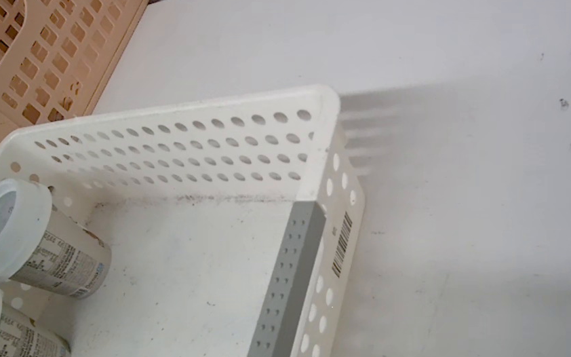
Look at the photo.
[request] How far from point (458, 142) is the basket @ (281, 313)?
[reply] 164 mm
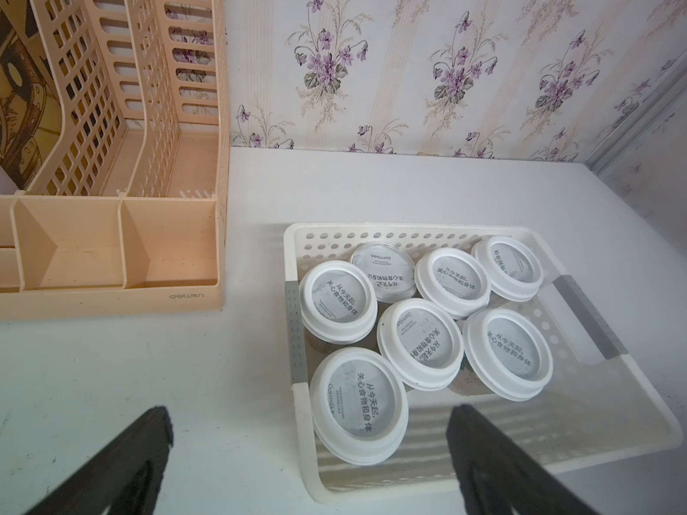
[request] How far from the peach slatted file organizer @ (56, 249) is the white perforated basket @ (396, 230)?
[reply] 344 mm
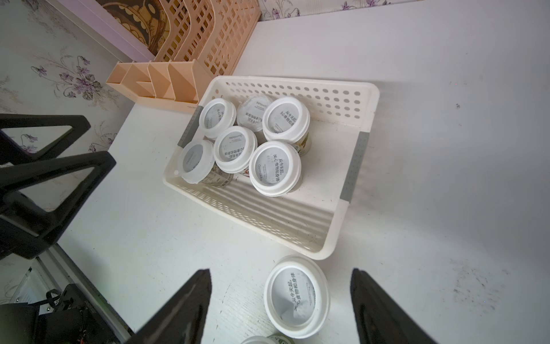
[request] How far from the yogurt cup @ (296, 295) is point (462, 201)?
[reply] 228 mm
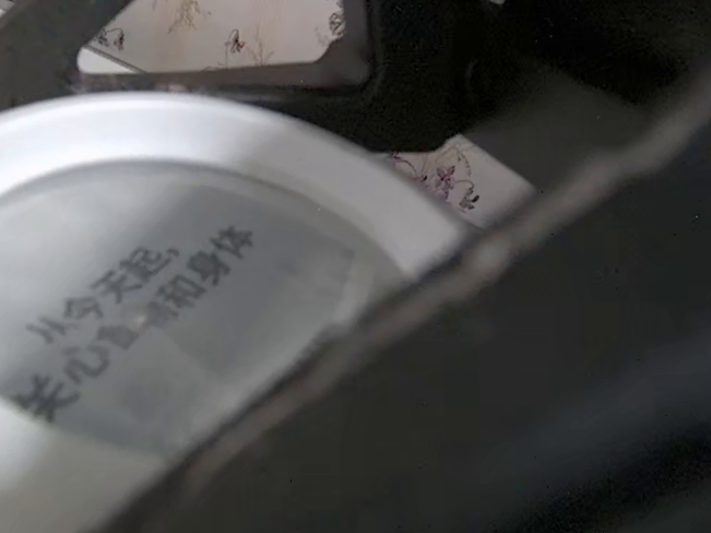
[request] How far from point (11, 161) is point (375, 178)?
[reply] 41 mm
